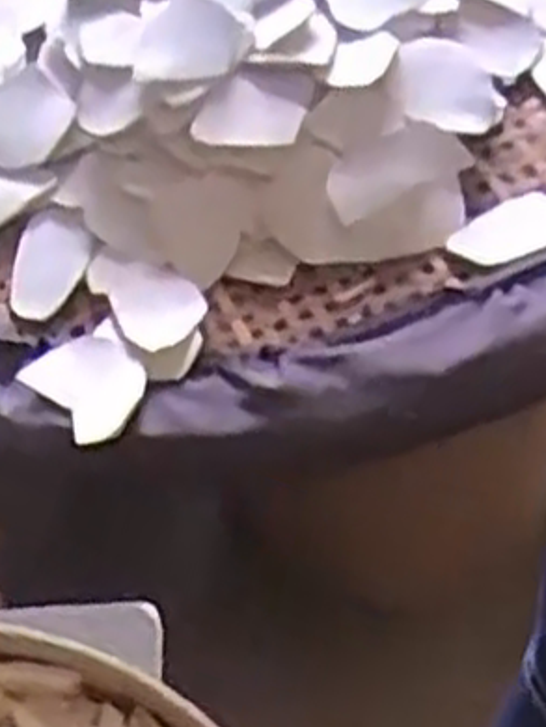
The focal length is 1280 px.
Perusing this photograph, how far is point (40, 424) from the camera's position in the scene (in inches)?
33.03

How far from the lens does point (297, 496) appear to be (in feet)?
2.899

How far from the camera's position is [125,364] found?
854 mm

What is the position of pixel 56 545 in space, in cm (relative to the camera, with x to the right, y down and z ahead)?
(-15.8, 13.2, 91.7)

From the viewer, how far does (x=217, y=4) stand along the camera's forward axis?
962mm

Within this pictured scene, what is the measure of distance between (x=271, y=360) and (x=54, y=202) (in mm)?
225

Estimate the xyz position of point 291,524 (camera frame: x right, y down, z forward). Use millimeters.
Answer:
(13, 115, 905)

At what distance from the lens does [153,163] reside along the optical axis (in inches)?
36.33

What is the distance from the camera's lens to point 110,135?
3.099ft

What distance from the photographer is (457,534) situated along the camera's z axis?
0.930 m

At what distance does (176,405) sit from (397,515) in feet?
0.613

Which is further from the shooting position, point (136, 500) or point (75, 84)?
point (75, 84)

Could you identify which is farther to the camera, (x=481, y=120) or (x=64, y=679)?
(x=481, y=120)

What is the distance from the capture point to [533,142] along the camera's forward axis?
0.930 m

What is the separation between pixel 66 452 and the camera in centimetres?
84.4

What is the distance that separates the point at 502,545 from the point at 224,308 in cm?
27.1

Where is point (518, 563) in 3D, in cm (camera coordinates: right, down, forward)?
(18.4, 15.1, 95.5)

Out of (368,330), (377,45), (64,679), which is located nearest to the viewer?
(64,679)

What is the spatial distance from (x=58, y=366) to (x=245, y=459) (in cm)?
14.2

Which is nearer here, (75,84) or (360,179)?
(360,179)

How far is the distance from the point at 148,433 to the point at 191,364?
62 mm

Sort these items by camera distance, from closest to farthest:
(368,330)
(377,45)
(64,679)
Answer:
(64,679) < (368,330) < (377,45)

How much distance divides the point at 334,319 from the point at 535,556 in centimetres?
25.2
